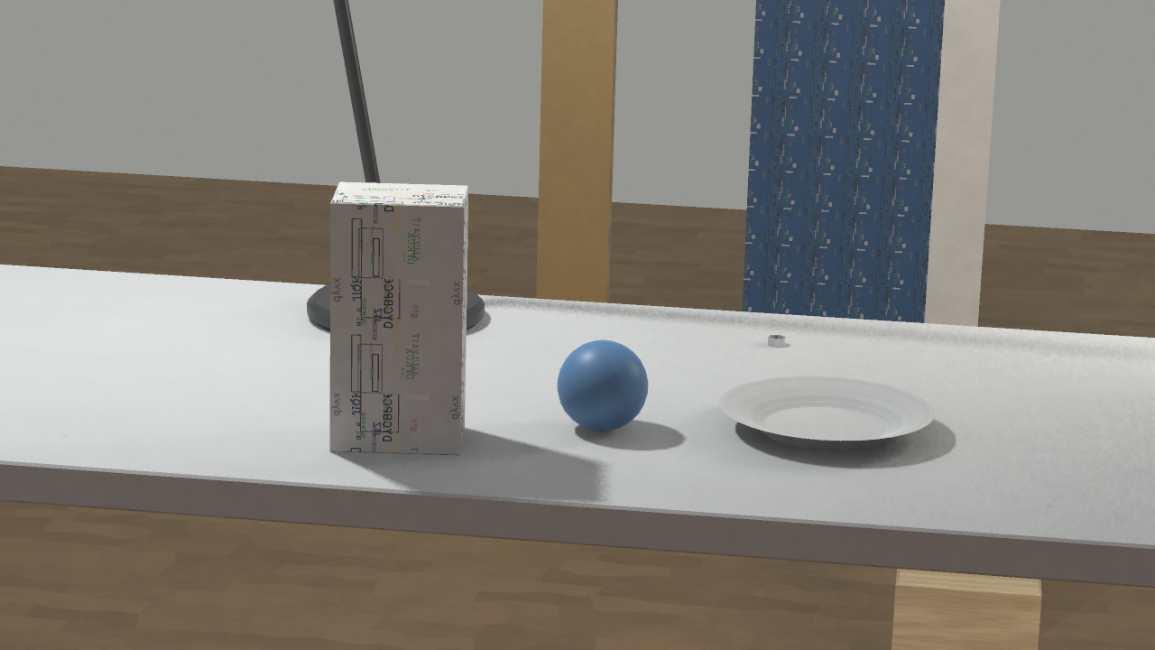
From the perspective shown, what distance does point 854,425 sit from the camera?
201.5cm

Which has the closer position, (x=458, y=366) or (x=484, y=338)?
(x=458, y=366)

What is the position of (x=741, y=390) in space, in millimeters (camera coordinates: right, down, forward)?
(123, 49, 2049)

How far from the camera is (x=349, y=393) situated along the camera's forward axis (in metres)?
1.924

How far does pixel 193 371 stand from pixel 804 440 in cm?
49.1

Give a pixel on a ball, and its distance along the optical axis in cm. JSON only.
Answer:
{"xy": [602, 385], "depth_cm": 196.1}

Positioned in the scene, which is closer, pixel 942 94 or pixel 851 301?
pixel 942 94

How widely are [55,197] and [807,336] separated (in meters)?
4.579

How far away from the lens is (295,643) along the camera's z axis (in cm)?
394.2

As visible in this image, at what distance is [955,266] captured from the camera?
11.998 feet

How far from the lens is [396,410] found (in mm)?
1927

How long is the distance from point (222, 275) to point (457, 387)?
406.0 centimetres

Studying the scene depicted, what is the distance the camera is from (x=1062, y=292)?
598.0 cm

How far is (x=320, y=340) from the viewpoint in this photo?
7.244ft

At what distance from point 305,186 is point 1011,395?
15.707 feet

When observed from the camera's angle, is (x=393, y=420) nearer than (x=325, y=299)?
Yes

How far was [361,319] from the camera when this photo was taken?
1909 millimetres

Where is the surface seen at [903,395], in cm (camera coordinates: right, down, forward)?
(24.5, 5.3, 204.8)
